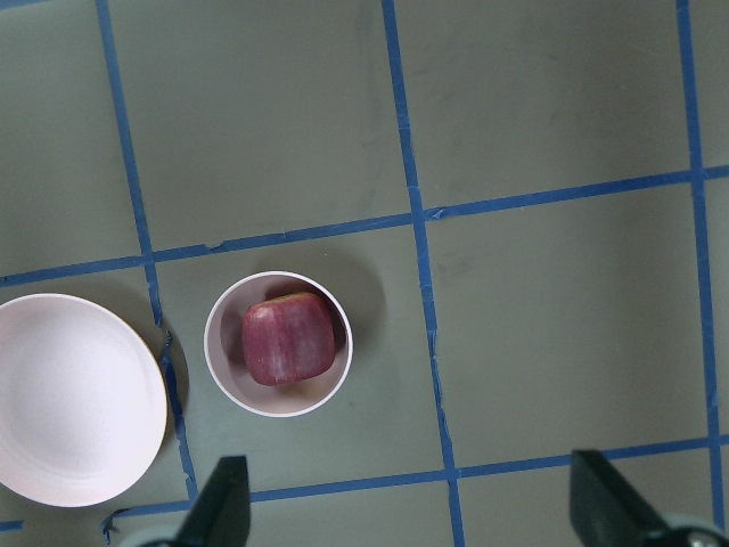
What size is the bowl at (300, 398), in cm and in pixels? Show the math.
Actual size ≈ 12.1 cm
Edges: (204, 344), (352, 344)
Size in pixels = 352 − 204 = 148 px
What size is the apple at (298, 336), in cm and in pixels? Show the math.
Actual size ≈ 7.1 cm
Edges: (243, 350), (331, 328)
Size in pixels = √((331 − 243)² + (350 − 328)²) = 91 px
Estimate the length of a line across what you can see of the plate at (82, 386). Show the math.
Actual size ≈ 18.9 cm
Edges: (83, 300), (83, 505)
Size in pixels = 505 − 300 = 205 px
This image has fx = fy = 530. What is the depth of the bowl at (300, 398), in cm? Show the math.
Distance from the camera = focal length × actual size ÷ size in pixels = 530 × 12.1 ÷ 148 = 43.3 cm
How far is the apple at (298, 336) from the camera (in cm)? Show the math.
Distance from the camera = focal length × actual size ÷ size in pixels = 530 × 7.1 ÷ 91 = 41.4 cm
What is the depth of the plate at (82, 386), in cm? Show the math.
Distance from the camera = focal length × actual size ÷ size in pixels = 530 × 18.9 ÷ 205 = 48.9 cm
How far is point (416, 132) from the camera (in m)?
0.446
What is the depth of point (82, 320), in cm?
46.8
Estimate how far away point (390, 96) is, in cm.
44.4
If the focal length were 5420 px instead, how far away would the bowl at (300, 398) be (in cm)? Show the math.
Distance from the camera = focal length × actual size ÷ size in pixels = 5420 × 12.1 ÷ 148 = 443.1 cm
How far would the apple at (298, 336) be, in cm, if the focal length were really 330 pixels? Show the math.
Distance from the camera = focal length × actual size ÷ size in pixels = 330 × 7.1 ÷ 91 = 25.7 cm
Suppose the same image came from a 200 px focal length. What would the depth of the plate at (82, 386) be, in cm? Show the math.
Distance from the camera = focal length × actual size ÷ size in pixels = 200 × 18.9 ÷ 205 = 18.4 cm
